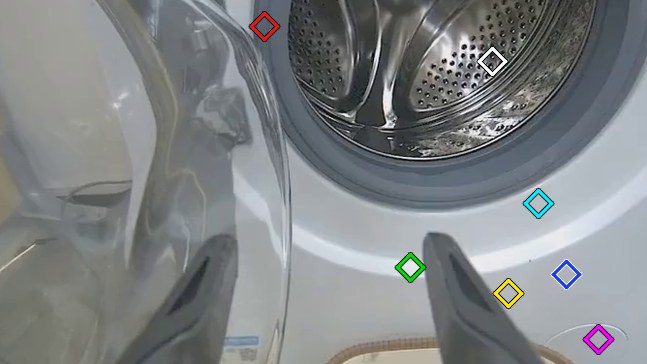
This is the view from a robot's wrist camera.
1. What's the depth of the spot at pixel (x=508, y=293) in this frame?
53.3 cm
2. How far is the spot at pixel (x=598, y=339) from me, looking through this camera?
57.4 cm
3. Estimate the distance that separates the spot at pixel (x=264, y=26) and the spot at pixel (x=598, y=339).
54.6 cm
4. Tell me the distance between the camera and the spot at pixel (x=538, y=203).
49.4 cm
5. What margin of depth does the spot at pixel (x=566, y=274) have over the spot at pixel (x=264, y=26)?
10.4 cm
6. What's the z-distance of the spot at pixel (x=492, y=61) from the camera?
77.4 cm
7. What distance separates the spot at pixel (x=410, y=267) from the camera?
53.3 cm
